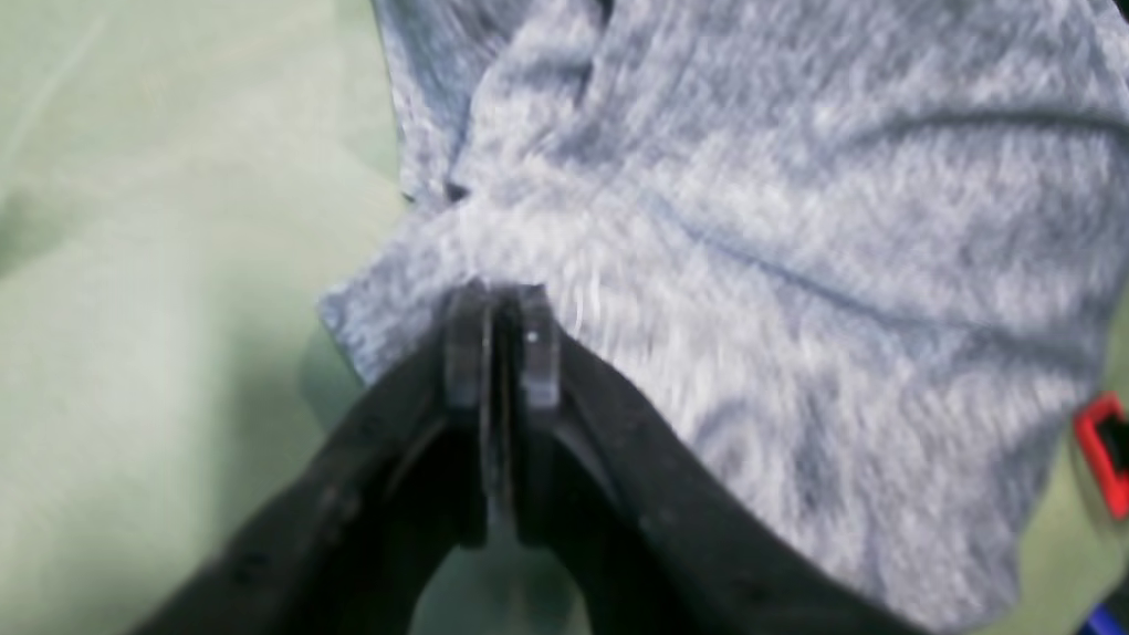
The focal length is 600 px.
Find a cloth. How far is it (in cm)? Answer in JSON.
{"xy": [807, 166], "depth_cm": 14.4}
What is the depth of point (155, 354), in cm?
12.2
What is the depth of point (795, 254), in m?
0.14
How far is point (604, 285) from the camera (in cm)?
12.8
